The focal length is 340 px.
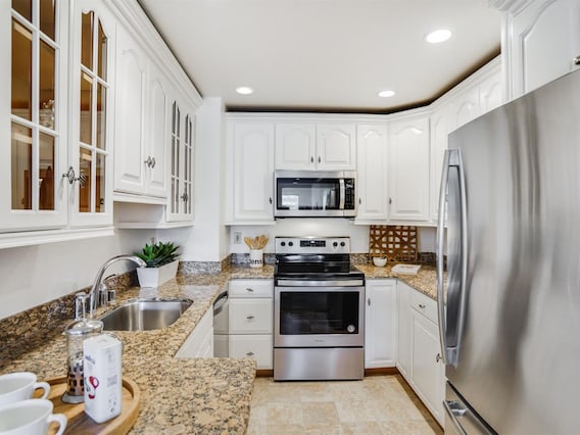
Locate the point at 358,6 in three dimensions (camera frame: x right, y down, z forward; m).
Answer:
(0.32, -0.99, 1.60)

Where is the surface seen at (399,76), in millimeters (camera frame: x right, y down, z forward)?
(775, -997, 2397)

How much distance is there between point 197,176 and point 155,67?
1.05 metres

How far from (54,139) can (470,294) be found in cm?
136

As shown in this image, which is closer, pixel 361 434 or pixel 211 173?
pixel 361 434

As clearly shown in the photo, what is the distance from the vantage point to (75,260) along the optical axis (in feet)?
5.55

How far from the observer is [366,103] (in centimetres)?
299

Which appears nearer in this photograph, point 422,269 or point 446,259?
point 446,259

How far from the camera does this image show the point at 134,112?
162cm

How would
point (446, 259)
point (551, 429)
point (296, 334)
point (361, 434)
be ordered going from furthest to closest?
point (296, 334)
point (361, 434)
point (446, 259)
point (551, 429)

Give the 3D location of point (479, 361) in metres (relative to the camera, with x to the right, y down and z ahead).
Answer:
(0.59, 0.45, 1.06)

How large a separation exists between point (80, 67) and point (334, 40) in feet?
4.30

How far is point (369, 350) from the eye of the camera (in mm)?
2810

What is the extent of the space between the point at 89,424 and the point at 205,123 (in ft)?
7.94

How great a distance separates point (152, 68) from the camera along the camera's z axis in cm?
185

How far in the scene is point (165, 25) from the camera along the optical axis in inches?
70.6

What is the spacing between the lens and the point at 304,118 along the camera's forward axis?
3.09 metres

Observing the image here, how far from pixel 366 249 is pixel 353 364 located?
1133 millimetres

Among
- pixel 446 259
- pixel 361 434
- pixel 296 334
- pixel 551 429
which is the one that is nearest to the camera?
pixel 551 429

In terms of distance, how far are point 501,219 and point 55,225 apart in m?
1.29

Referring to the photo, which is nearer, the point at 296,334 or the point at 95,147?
the point at 95,147

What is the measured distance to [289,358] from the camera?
274 centimetres

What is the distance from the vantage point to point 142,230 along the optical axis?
2540 millimetres
